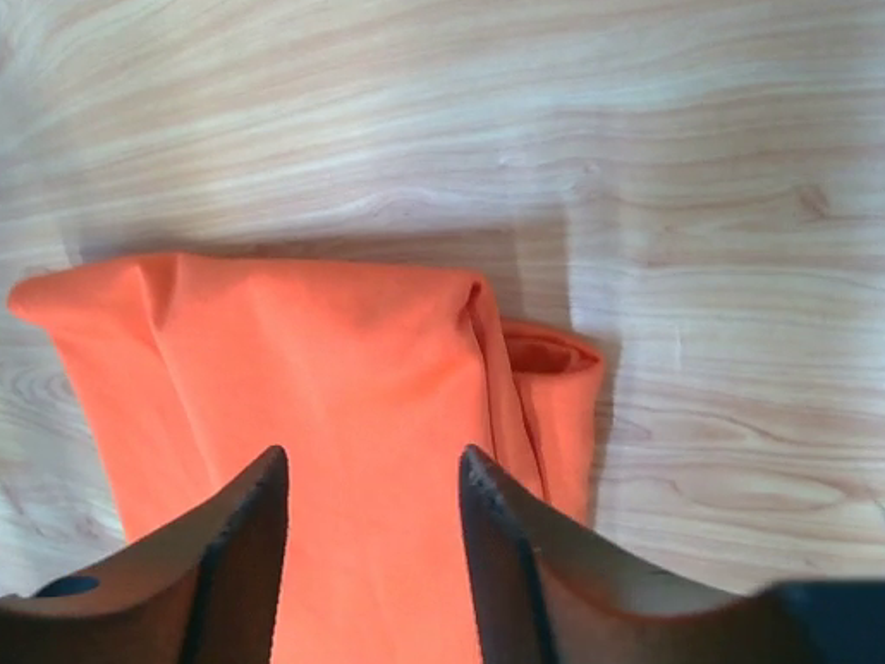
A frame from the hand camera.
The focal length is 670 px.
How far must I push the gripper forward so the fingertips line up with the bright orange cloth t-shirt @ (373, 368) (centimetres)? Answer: 4.9 centimetres
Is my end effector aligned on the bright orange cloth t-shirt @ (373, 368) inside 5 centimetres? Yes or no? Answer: yes
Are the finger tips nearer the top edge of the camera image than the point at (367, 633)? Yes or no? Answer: yes
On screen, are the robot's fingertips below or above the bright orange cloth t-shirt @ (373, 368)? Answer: below
